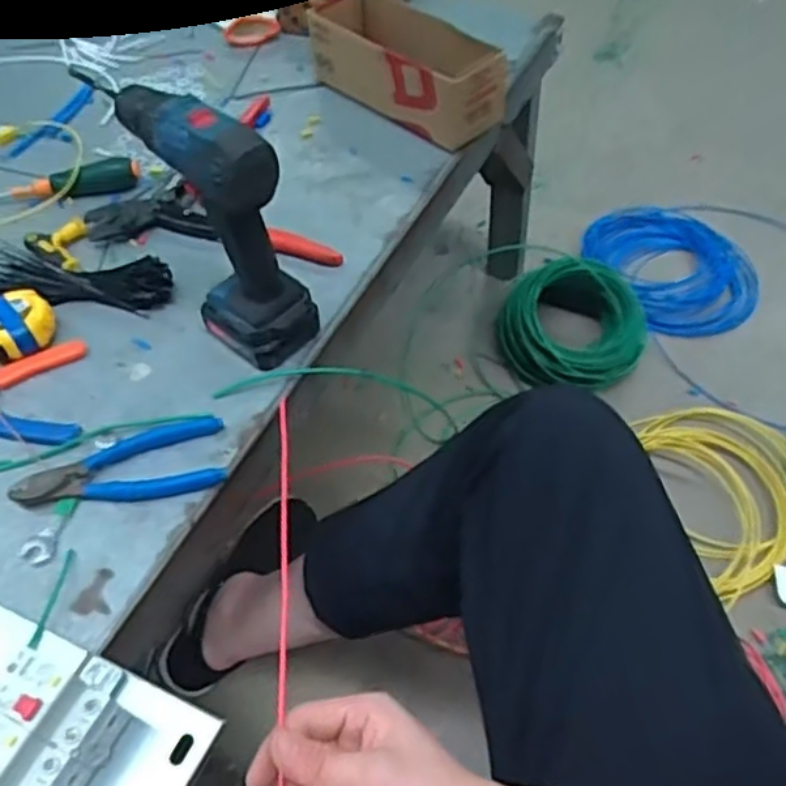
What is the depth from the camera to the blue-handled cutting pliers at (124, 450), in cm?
63.6
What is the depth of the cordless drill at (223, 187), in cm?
65.7
